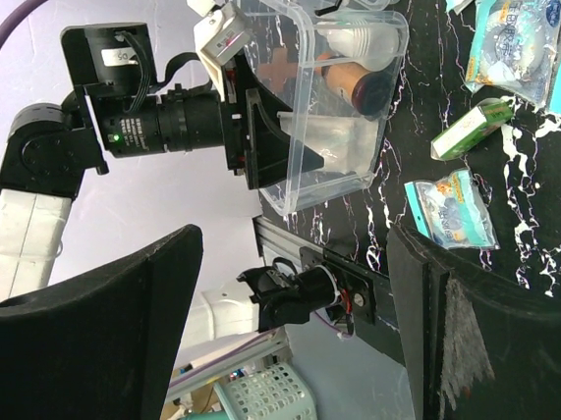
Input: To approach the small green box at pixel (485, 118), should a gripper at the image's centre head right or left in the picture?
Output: Right
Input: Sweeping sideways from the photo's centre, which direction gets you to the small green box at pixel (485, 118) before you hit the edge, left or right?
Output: Right
